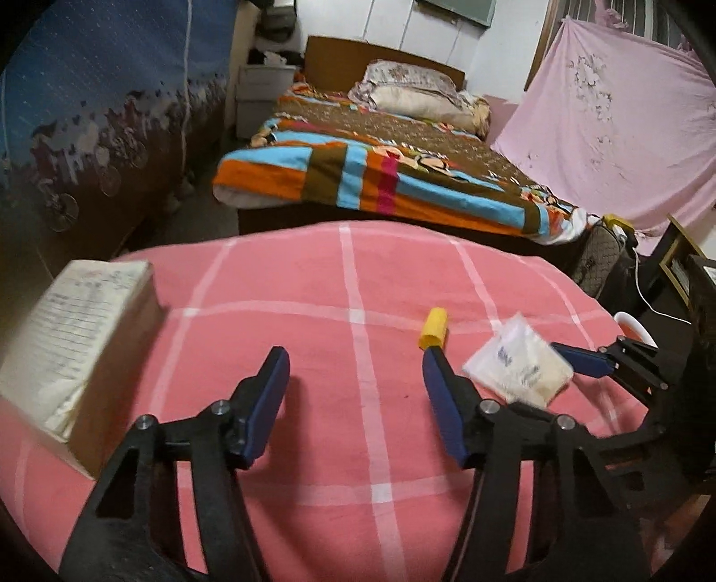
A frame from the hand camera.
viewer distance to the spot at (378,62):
1.61 metres
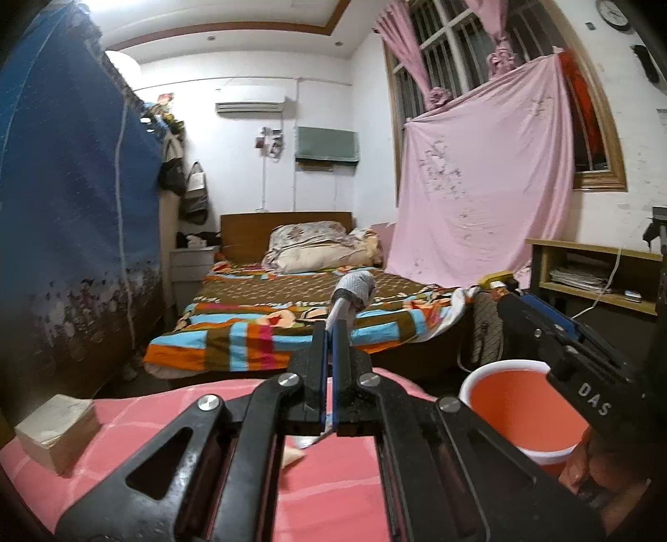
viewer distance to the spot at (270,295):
1.35 metres
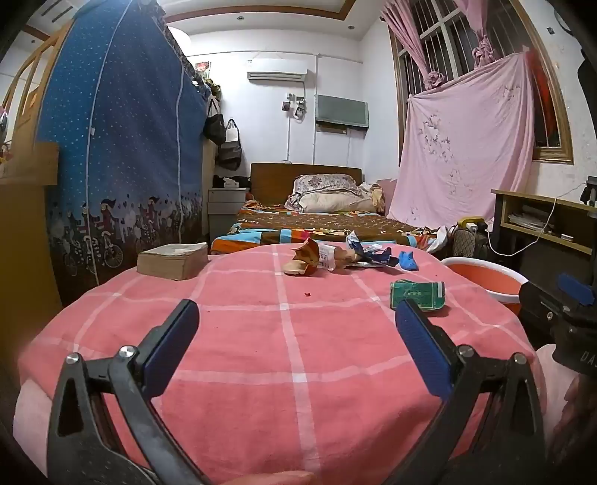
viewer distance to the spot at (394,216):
1.98 metres
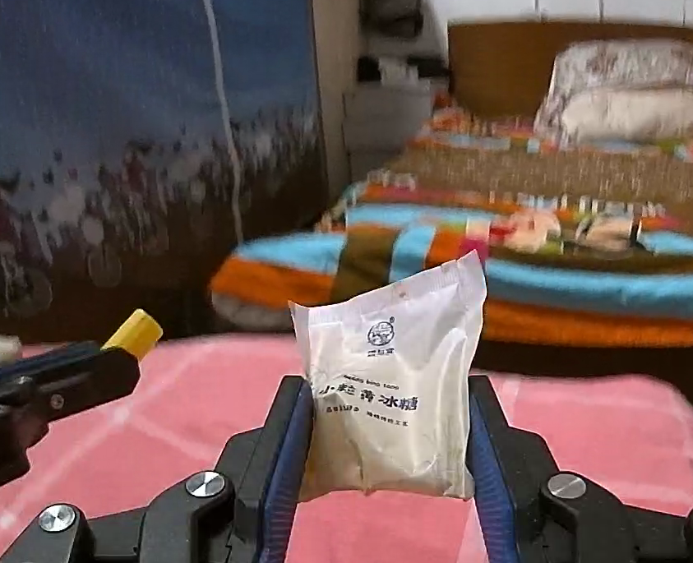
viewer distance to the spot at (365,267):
0.66 metres
